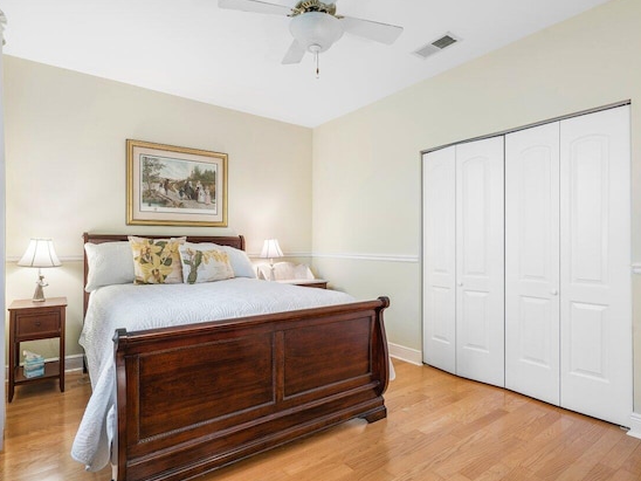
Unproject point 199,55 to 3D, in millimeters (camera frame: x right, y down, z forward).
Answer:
(-1023, -1556, 3095)

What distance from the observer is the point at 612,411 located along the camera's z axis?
2.52 metres

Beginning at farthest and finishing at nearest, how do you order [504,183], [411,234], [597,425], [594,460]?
[411,234] → [504,183] → [597,425] → [594,460]

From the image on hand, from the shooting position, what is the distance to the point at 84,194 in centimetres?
340

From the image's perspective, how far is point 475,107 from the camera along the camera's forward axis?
10.8ft

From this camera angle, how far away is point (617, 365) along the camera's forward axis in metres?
2.52

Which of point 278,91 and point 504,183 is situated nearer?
point 504,183

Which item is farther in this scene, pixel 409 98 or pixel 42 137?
pixel 409 98

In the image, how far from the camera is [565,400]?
274 cm

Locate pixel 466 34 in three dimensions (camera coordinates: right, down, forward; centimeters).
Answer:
(109, -156, 288)

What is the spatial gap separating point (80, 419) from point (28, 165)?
219cm

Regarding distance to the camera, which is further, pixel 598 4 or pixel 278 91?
pixel 278 91

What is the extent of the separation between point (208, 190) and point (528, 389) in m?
3.53

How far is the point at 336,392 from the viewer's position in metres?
2.33

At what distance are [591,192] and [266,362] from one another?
8.04 ft

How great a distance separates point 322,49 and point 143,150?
2225mm

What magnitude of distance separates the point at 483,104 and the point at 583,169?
3.16 ft

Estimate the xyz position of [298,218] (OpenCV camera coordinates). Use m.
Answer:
(-0.30, -0.30, 4.98)

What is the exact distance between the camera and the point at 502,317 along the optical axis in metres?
3.13

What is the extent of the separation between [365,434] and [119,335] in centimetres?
159

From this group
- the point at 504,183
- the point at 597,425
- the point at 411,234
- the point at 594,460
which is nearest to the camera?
the point at 594,460

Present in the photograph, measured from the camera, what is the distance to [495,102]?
10.4ft

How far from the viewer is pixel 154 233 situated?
3.78 m
